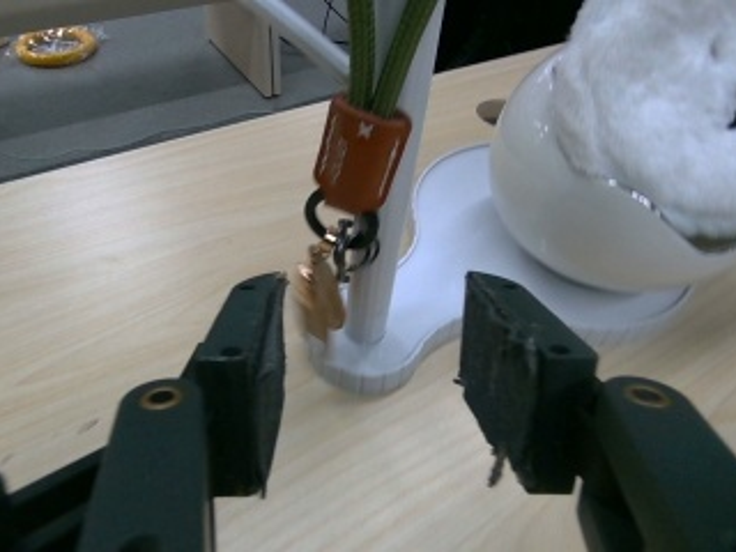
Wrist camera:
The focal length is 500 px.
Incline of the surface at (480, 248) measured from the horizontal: 1 degree
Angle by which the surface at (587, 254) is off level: 75 degrees
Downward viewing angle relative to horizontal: 47 degrees
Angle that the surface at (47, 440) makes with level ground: 0 degrees
